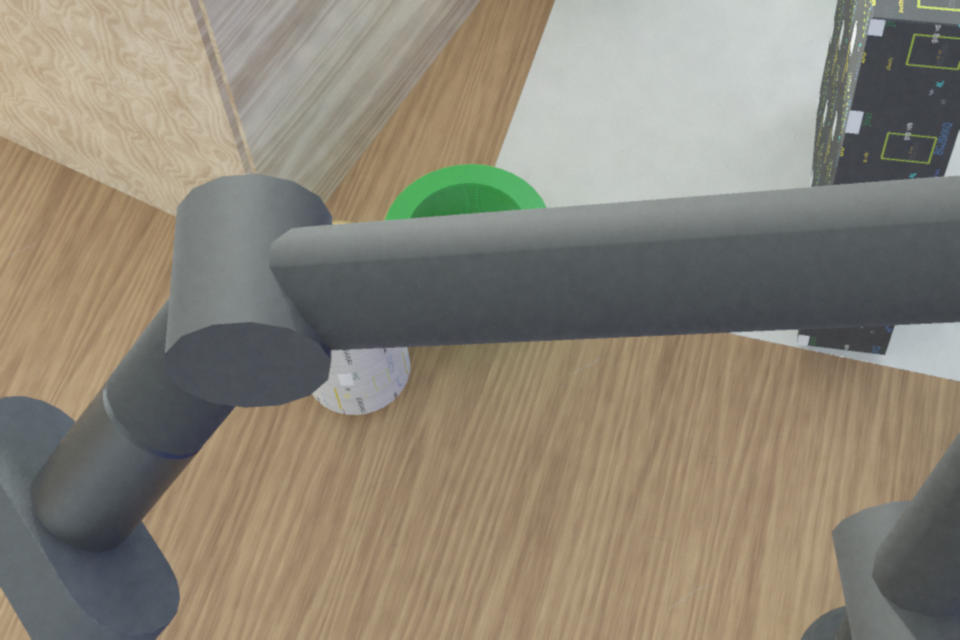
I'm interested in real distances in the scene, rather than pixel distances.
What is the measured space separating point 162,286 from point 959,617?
1.832 feet

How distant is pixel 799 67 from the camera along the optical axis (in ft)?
3.37

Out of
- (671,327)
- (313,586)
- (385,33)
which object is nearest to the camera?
(671,327)

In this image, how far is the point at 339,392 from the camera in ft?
2.86

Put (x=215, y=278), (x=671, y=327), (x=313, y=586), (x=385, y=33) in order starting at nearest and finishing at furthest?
(x=671, y=327)
(x=215, y=278)
(x=313, y=586)
(x=385, y=33)

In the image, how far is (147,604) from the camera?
0.59 m

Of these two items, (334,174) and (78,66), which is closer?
(78,66)

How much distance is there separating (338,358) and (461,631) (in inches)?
6.74

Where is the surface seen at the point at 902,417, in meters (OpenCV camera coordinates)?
(0.256, 0.059, 0.874)

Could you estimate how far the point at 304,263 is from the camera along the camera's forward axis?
0.51 metres

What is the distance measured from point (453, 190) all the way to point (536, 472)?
19.5 centimetres

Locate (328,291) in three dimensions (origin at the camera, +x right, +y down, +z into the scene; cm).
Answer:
(-5.3, -1.0, 50.5)

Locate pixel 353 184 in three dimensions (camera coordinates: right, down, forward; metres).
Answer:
(-0.088, -0.094, 0.998)

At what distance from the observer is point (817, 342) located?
89.8 centimetres

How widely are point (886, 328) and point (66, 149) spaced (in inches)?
22.11

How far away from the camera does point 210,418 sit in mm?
553

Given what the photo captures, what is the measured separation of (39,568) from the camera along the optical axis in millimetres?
581

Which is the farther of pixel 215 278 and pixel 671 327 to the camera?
pixel 215 278

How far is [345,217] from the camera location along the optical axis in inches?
38.70

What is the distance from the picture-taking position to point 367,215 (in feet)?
3.22

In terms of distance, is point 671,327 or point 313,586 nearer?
point 671,327

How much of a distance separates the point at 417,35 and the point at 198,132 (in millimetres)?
206

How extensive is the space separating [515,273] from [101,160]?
57.9cm
